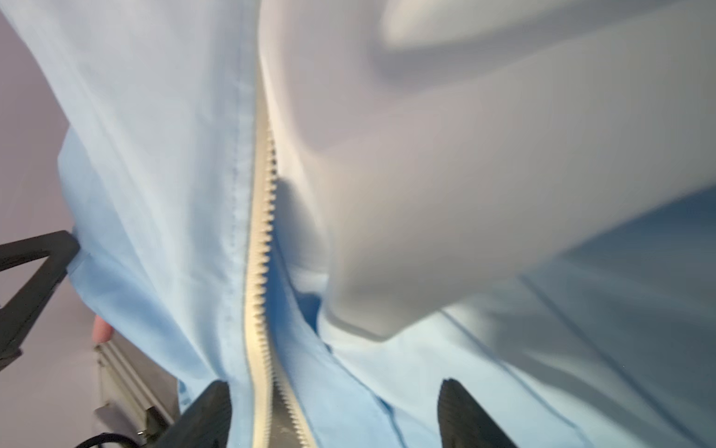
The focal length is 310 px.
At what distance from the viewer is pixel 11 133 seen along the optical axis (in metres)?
0.385

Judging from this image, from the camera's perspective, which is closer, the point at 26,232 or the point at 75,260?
the point at 75,260

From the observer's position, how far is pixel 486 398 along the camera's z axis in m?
0.136

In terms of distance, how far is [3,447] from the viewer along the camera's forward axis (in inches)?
18.82

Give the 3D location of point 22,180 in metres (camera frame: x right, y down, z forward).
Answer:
(-0.477, -0.057, 0.405)

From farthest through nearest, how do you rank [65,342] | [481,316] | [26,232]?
[65,342] > [26,232] > [481,316]

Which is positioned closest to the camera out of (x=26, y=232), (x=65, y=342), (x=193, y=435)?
(x=193, y=435)

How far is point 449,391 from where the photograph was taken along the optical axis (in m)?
0.085

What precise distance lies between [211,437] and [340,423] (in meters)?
0.124

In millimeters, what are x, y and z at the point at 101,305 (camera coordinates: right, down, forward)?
(-176, 52, 200)

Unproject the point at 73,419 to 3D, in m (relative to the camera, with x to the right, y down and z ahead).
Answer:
(-0.546, 0.351, 0.557)

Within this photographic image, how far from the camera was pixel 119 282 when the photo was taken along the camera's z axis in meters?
0.199

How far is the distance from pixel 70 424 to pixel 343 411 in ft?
2.309

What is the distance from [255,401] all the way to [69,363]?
61.4 centimetres

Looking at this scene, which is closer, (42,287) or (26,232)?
(42,287)

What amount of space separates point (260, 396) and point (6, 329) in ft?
0.539

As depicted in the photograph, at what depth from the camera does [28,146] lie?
40.1cm

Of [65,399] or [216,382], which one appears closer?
[216,382]

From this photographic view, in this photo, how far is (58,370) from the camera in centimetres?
51.3

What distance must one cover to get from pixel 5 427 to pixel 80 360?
0.123 meters

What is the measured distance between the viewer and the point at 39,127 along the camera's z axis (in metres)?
0.406

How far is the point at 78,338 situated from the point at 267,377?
1.976 ft

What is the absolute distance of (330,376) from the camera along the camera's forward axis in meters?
0.176
